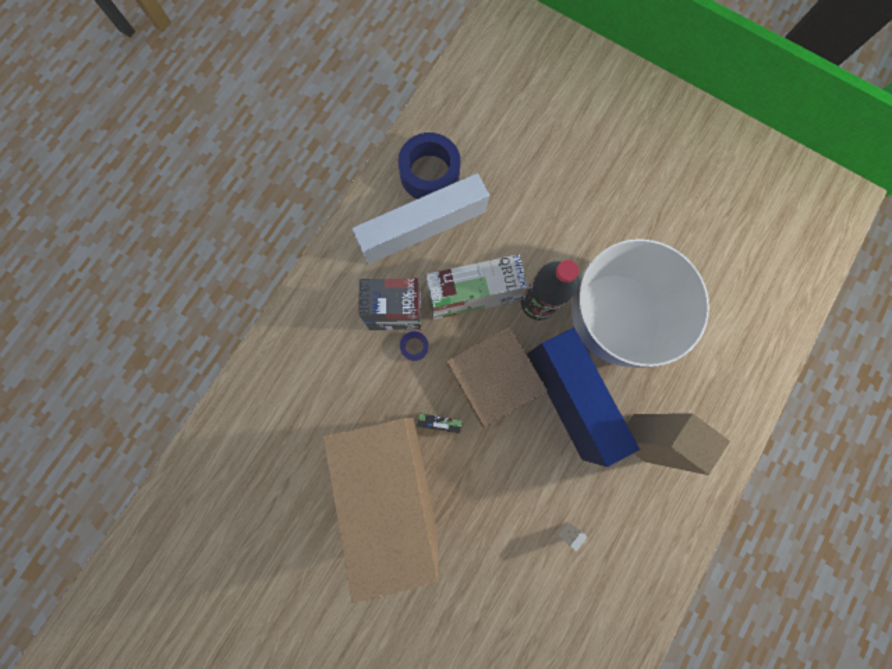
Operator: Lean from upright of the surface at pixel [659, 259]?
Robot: 6°
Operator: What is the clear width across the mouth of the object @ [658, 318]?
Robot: 19.9 cm
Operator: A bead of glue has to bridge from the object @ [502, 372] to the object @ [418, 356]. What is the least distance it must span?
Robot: 3.9 cm
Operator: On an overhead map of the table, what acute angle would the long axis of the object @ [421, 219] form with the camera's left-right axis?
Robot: 26°
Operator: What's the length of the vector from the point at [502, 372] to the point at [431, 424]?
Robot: 14.8 cm
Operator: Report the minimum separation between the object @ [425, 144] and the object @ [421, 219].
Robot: 1.1 cm
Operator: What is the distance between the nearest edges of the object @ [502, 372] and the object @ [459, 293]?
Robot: 4.7 cm
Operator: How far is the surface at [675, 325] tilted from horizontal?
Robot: 74°
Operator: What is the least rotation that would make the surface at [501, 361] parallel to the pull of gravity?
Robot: 90°
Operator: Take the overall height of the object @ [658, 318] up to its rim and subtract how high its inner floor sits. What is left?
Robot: 11.5 cm
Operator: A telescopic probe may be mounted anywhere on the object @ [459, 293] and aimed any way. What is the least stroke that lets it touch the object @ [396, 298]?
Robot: 1.4 cm
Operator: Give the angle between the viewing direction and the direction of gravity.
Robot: 10°
